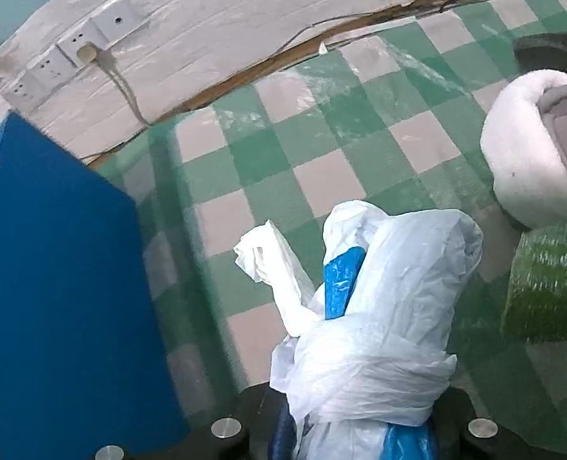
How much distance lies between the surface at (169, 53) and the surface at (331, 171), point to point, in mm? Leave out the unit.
654
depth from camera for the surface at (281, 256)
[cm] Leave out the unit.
11.9
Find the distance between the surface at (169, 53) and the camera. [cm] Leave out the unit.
71.9
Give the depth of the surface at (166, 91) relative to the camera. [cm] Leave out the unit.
79.5
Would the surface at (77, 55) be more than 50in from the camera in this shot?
no
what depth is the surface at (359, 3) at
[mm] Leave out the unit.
722
